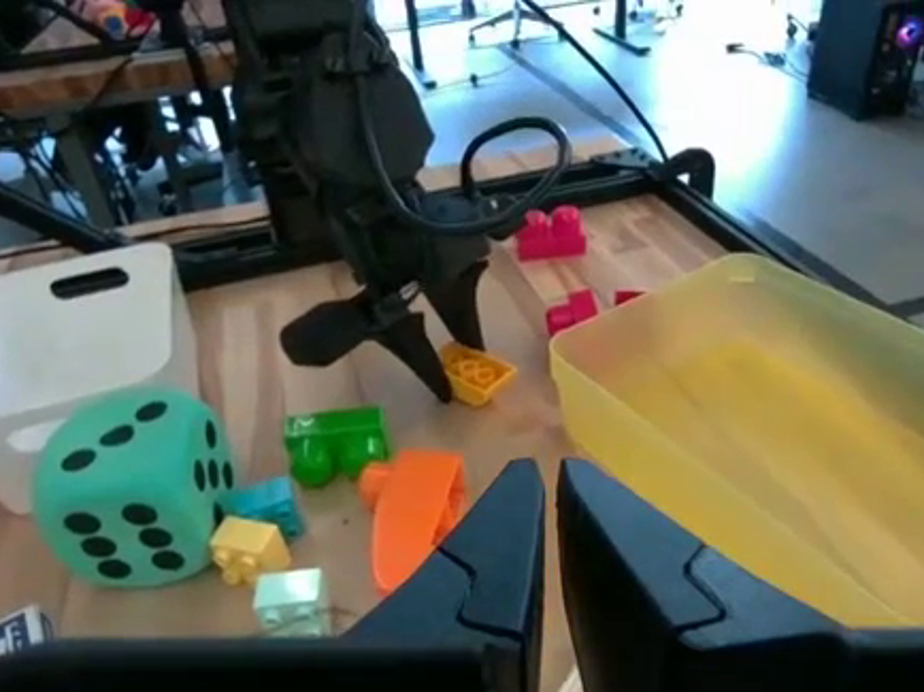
After a 180-degree roll of the camera about its lens axis, is the teal die @ (x=137, y=478) pictured to the right or left of the green block @ (x=335, y=437)?
Answer:
right
Suppose the teal die @ (x=137, y=478) was accidentally set down in the green block @ (x=335, y=437)'s spot. To return it, should it go left or right in this view?
Answer:
left
If the camera were level and pointing due north, would the yellow tray @ (x=861, y=456) be toward the east or west?
Answer:
east
